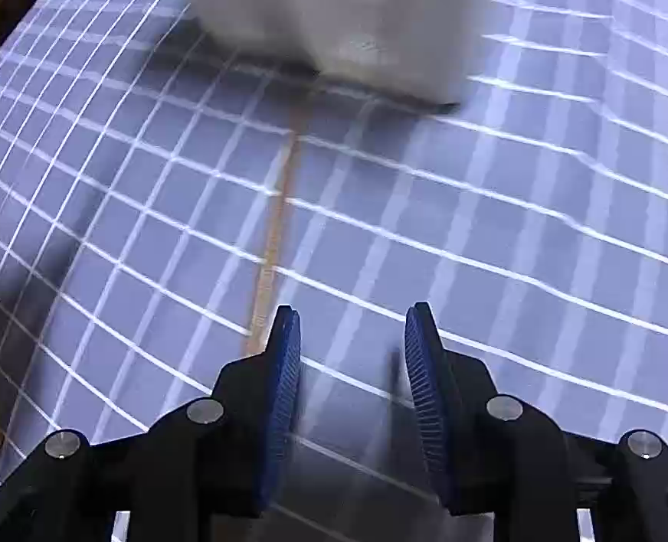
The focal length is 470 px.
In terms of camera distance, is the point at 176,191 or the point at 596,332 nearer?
the point at 596,332

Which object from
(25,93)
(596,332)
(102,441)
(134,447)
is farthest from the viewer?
(25,93)

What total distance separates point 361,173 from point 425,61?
5.2 cm

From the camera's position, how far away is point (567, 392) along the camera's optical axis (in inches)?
5.92

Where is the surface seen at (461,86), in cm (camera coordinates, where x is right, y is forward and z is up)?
(5.2, 17.7, 7.5)

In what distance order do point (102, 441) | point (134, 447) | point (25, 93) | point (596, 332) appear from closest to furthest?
1. point (134, 447)
2. point (596, 332)
3. point (102, 441)
4. point (25, 93)

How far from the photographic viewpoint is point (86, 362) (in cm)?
19.0

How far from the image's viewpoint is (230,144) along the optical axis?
20.4 centimetres

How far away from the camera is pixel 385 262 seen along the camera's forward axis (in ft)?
0.58

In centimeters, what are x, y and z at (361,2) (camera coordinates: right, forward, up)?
(0.9, 14.4, 9.2)

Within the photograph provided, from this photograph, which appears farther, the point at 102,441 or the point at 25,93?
the point at 25,93

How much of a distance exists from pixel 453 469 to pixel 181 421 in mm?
49

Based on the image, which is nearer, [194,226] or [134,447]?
[134,447]

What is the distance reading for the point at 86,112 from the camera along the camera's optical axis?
0.23 metres

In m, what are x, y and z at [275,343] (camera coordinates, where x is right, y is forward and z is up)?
(-0.014, 0.114, -0.018)

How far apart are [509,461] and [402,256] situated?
0.366 feet

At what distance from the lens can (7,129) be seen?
247 mm

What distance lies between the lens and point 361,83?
197 millimetres

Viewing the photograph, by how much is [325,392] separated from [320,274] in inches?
1.76

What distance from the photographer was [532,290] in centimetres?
16.2

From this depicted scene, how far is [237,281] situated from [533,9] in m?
0.19

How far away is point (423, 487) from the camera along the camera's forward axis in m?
0.15

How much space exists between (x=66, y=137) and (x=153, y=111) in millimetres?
61
